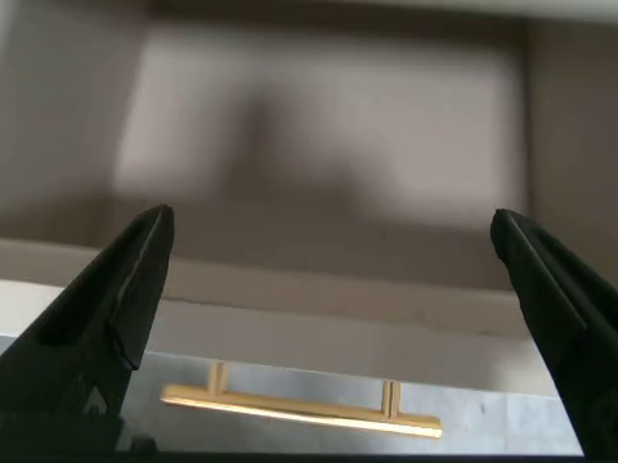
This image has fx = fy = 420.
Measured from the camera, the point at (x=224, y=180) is 0.304 m away.
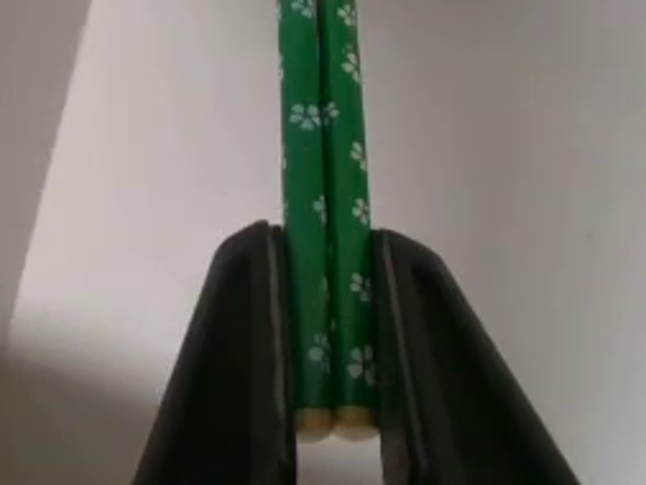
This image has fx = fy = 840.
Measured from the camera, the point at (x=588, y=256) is 0.294 m away.
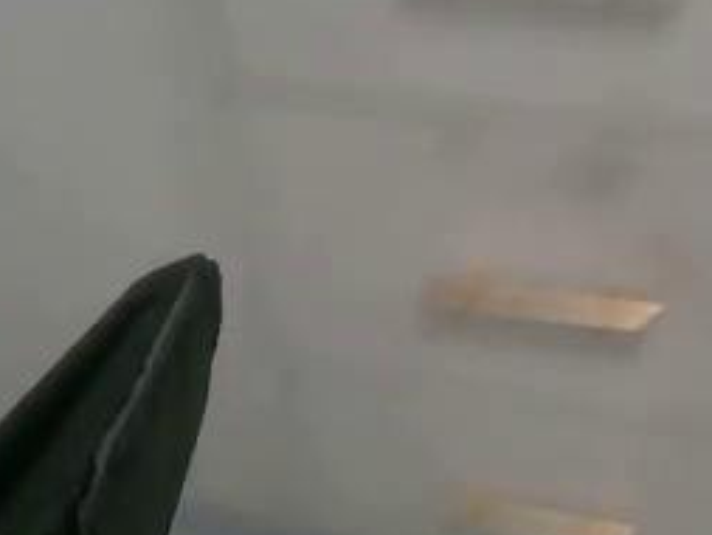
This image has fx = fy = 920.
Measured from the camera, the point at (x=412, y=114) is 0.551 m away.
